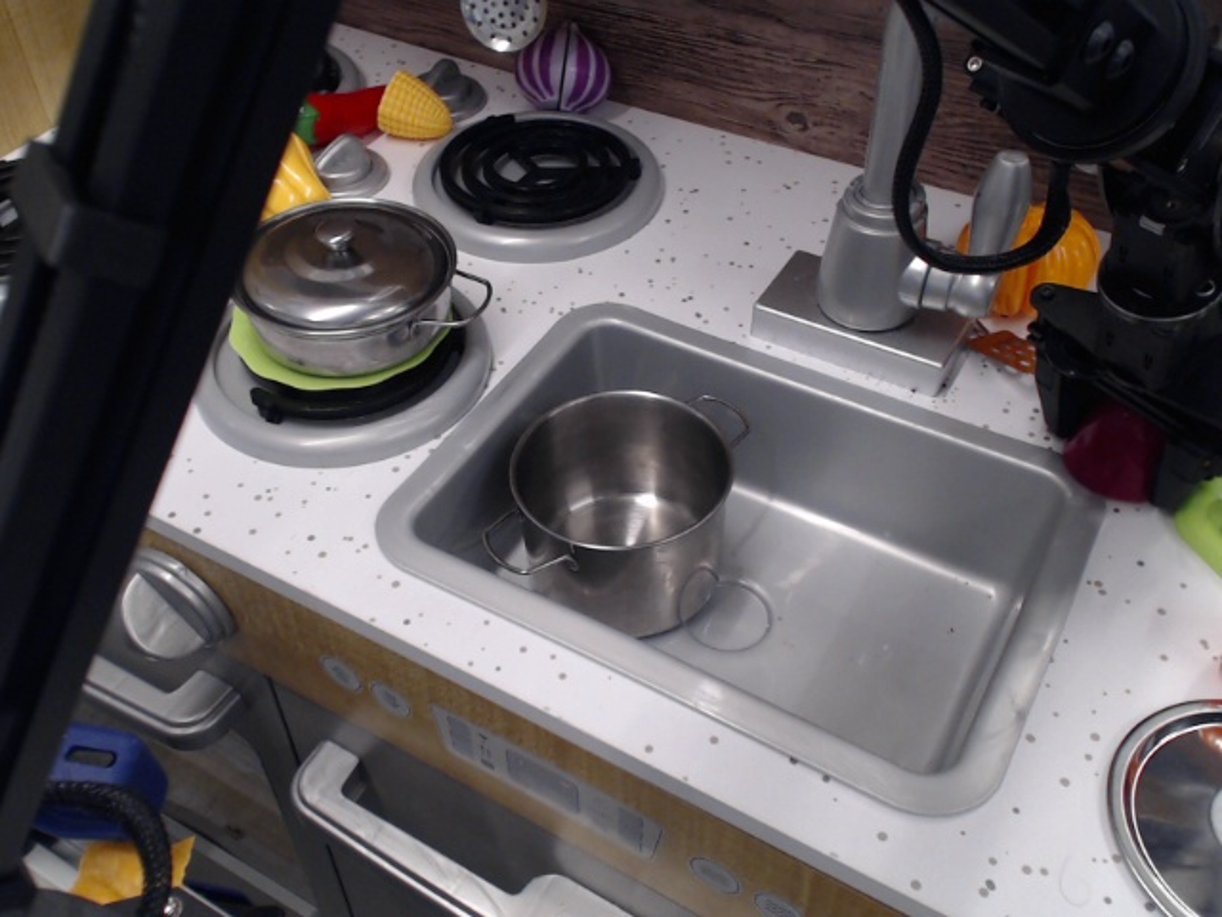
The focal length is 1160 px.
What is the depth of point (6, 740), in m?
0.172
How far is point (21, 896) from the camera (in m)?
0.190
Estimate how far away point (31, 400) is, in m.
0.146
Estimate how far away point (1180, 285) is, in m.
0.378
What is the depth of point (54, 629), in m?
0.166
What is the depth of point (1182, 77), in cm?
27.5
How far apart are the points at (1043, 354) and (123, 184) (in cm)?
39.7
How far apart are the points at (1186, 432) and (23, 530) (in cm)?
39.8
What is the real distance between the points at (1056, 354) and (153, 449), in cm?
38.3
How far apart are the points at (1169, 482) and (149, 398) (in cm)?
39.9
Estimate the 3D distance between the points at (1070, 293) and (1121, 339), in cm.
4.2
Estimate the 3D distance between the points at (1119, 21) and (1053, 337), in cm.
22.1
